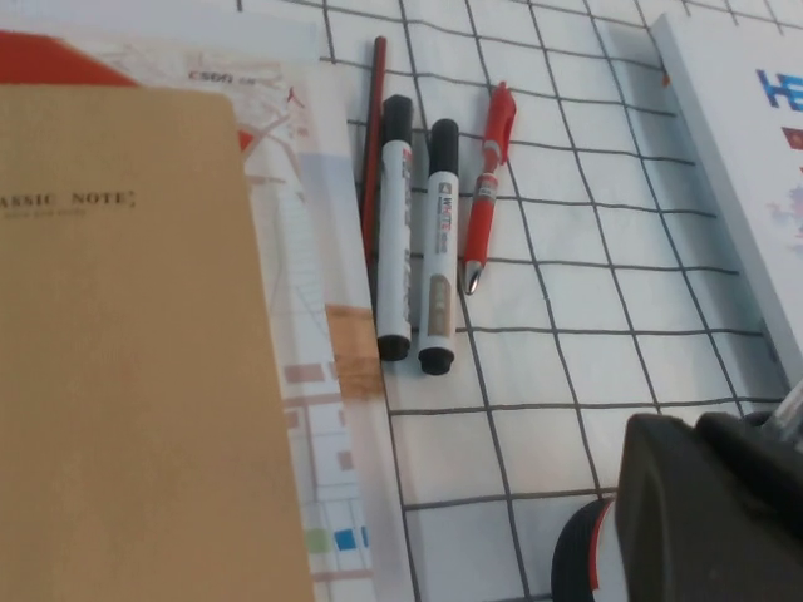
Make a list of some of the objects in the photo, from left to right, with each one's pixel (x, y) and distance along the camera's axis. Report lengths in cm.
- brown notebook: [144, 455]; 24.2 cm
- paper map: [270, 103]; 34.3 cm
- red pencil: [373, 139]; 38.1 cm
- whiteboard marker: [393, 282]; 33.5 cm
- whiteboard marker: [438, 310]; 33.5 cm
- red pen: [502, 110]; 42.0 cm

